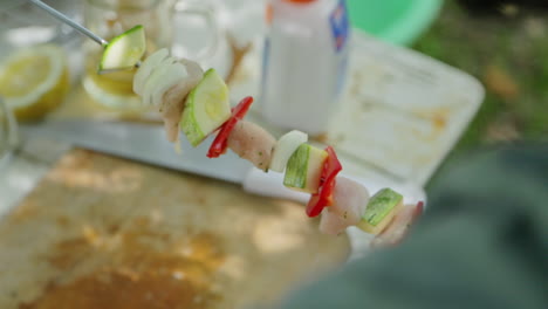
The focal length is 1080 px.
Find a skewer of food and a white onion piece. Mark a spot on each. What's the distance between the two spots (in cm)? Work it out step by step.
Skewer of food: pixel (253, 143), depth ≈ 68.8 cm
White onion piece: pixel (156, 80), depth ≈ 67.9 cm
Difference in the image plane ≈ 7.3 cm
Depth difference = 68.8 - 67.9 = 0.9 cm
Distance = √(difference in the image plane² + depth difference²) = √(7.3² + 0.9²) = 7.4 cm
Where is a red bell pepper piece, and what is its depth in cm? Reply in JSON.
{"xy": [324, 185], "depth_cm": 67.8}
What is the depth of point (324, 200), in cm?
68.2
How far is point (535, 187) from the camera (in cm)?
40.7
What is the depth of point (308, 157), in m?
0.675
